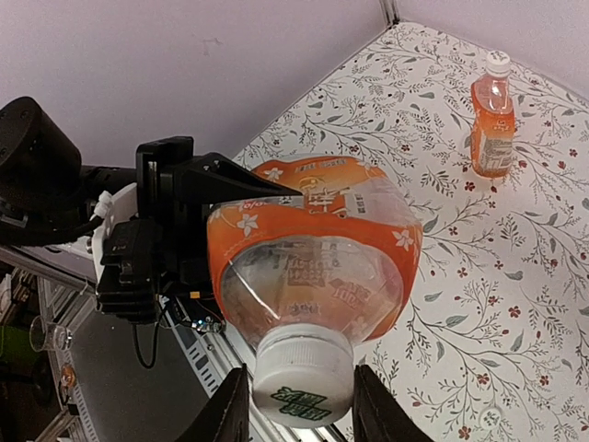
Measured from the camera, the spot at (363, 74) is 61.0 centimetres away.
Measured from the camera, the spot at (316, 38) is 62.6 centimetres away.
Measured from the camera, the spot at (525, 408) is 27.0 centimetres away.
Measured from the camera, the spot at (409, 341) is 37.0 centimetres away.
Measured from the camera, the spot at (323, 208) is 13.6 centimetres away.
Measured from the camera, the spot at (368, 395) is 7.1 centimetres away.
